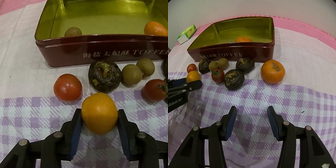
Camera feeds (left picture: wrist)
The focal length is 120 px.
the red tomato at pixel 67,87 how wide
My estimate is 3.1 centimeters.
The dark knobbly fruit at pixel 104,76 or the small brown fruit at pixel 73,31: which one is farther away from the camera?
My answer is the small brown fruit.
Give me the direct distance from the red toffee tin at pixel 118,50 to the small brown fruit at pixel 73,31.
~6.6 centimeters
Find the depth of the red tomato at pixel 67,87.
It's roughly 11.7 centimeters from the lens.
